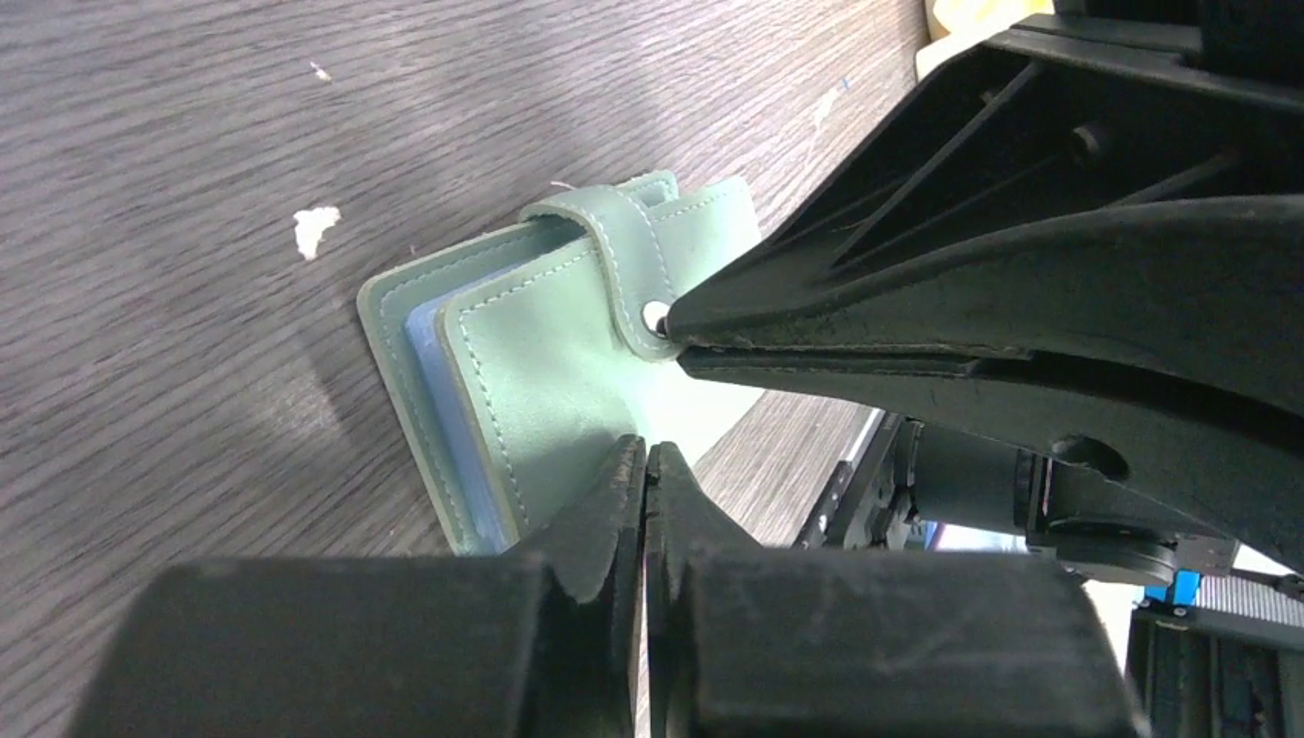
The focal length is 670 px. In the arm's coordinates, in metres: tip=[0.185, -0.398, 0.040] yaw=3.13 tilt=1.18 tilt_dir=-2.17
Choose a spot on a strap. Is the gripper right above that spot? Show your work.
Strap: at (600, 208)
Going straight down, the gripper lands at: (554, 445)
Gap right in the picture ≈ -0.012 m (as if seen from straight overhead; perspective puts the point's pixel right of the landing spot)
Gap up in the picture ≈ 0.053 m
Picture right, in the arm's axes = (cos(yaw), sin(yaw)) = (cos(3.13), sin(3.13)) = (-1.000, 0.012)
Picture up, in the arm's axes = (-sin(yaw), cos(yaw)) = (-0.012, -1.000)
Move = gap right × picture right + gap up × picture up = -0.012 × (-1.000, 0.012) + 0.053 × (-0.012, -1.000) = (0.011, -0.053) m
New position = tip + move = (0.185, -0.398) + (0.011, -0.053) = (0.196, -0.451) m
Distance to move = √(0.011² + (-0.053)²) = 0.054 m
Lined up (within 0.02 m)? 0.054 ≥ 0.02, so no
